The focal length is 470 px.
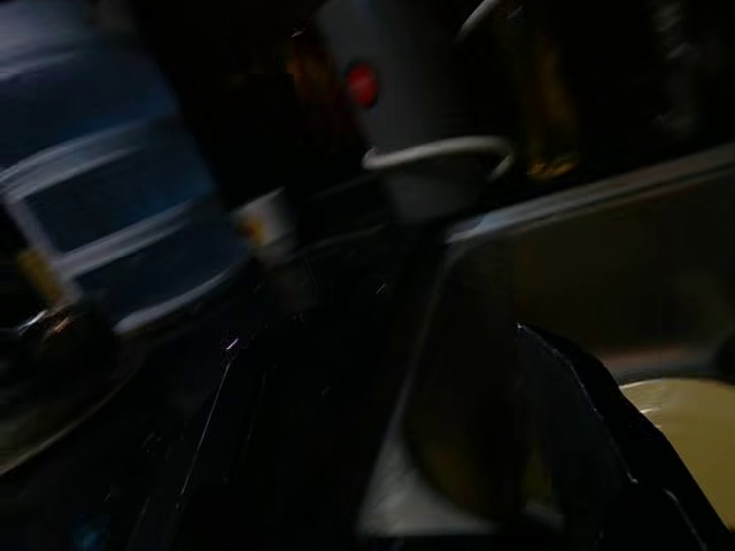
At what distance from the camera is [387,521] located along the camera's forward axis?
0.198 meters

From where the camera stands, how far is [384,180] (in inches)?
20.37

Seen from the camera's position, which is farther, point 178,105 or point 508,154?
point 178,105

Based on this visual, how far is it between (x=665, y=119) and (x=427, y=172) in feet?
0.769

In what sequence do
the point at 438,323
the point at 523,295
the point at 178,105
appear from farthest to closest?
the point at 178,105
the point at 523,295
the point at 438,323

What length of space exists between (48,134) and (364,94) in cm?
35.0

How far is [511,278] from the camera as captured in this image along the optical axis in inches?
18.02

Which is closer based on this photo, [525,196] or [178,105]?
[525,196]

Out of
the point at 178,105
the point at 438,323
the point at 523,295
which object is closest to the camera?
the point at 438,323

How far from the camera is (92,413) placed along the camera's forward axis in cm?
35.1

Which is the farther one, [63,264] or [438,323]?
[63,264]

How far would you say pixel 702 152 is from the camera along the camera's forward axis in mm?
418

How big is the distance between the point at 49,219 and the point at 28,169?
0.056m

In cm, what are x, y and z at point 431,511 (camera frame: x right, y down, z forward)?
(2.7, 10.7, 19.9)

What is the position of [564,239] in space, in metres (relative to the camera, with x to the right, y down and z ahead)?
(0.190, -0.022, 0.451)

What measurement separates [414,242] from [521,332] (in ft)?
1.172

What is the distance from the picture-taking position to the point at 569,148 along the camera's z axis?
0.468 m

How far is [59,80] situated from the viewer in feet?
1.712

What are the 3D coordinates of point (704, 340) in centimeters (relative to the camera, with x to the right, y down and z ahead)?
(31.4, 7.3, 43.4)

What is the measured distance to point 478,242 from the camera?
460 millimetres

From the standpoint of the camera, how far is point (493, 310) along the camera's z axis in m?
0.452

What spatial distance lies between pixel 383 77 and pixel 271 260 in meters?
0.277

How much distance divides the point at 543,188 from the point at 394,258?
178mm
